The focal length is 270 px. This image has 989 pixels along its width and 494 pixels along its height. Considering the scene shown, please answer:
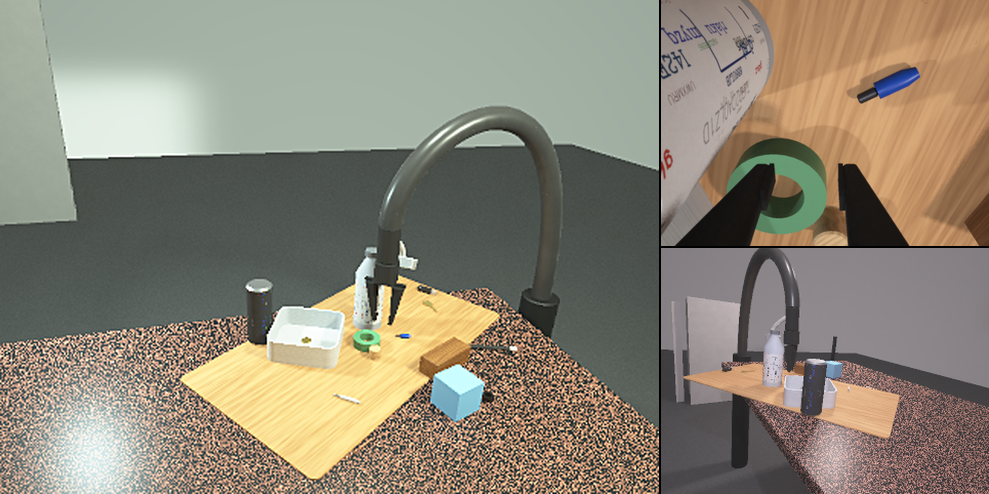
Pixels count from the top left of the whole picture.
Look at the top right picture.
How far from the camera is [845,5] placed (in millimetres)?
132

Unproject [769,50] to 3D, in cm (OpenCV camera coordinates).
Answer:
(-2.7, -3.5, 13.0)

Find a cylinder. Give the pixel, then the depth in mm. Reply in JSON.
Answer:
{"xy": [830, 228], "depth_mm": 165}

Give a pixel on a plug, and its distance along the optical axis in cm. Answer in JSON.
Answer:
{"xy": [890, 84], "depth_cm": 13.9}

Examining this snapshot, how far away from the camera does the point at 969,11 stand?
0.437 feet

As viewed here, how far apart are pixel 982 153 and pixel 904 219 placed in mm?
68

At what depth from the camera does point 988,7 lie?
5.22 inches

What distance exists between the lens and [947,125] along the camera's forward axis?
15.9cm

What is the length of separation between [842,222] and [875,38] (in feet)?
0.375

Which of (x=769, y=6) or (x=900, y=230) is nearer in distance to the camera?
(x=769, y=6)

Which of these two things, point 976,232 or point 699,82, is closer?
point 699,82

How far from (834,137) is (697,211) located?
0.315ft

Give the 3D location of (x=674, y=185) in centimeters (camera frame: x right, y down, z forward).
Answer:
(-2.7, 1.1, 4.8)

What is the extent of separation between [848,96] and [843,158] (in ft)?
0.134

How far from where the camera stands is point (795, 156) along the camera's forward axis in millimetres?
147

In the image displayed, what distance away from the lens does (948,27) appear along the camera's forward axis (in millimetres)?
136

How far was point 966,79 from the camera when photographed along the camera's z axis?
0.147 m

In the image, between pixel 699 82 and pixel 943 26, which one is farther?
pixel 943 26

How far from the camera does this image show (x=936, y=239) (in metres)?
0.197
